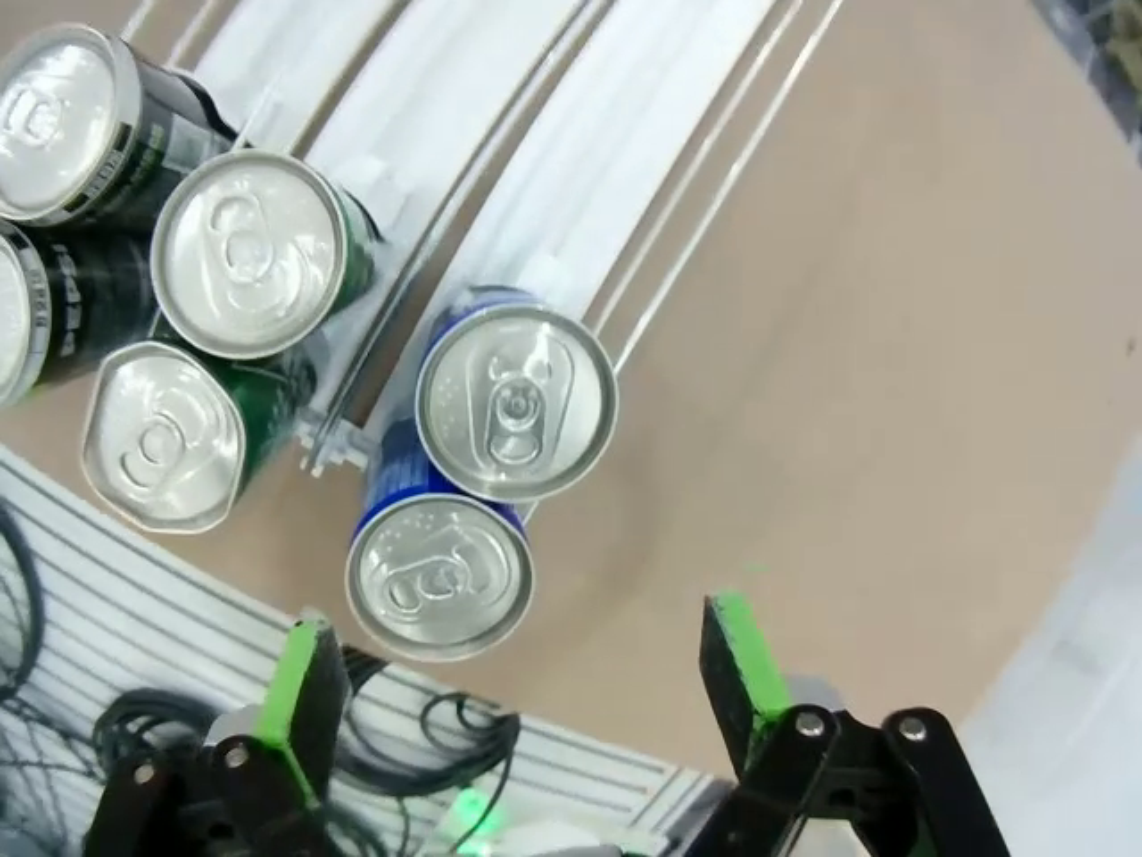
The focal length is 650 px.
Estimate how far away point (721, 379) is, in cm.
32.4
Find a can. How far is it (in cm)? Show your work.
Pixel: (438, 570)
Opposite edges: (366, 505), (511, 632)
Size in pixels = √((511 − 366)² + (632 − 505)²) = 193 px
Physical size ≈ 5.4 cm
Distance from the camera = focal length × physical size ÷ size in pixels = 650 × 5.4 ÷ 193 = 18.2 cm
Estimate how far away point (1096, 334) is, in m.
0.384
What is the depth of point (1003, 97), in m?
0.315
